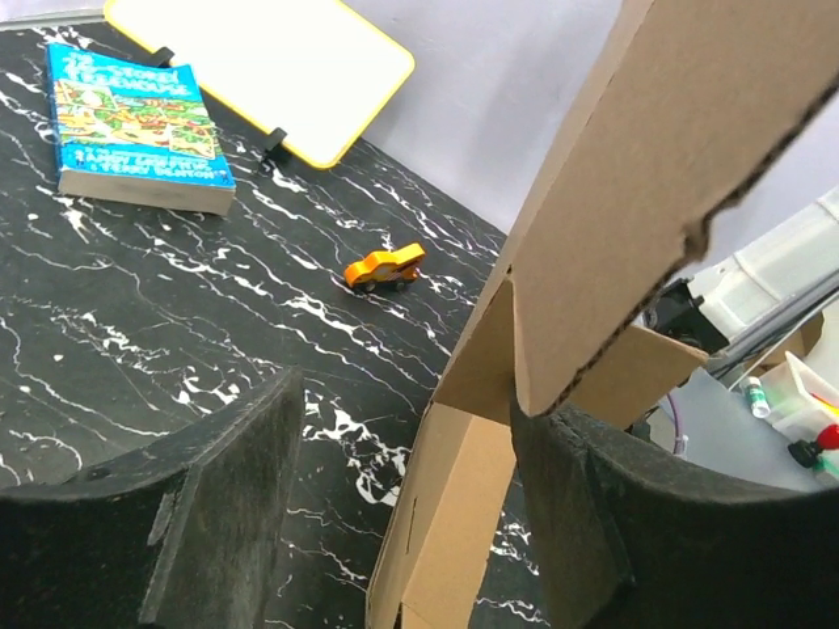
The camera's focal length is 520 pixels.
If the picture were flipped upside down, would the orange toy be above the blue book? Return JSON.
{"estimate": "yes"}
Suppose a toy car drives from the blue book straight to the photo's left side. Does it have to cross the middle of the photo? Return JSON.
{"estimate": "no"}
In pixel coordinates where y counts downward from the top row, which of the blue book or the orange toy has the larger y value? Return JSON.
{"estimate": "the orange toy"}
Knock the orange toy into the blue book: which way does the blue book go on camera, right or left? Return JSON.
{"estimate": "left"}
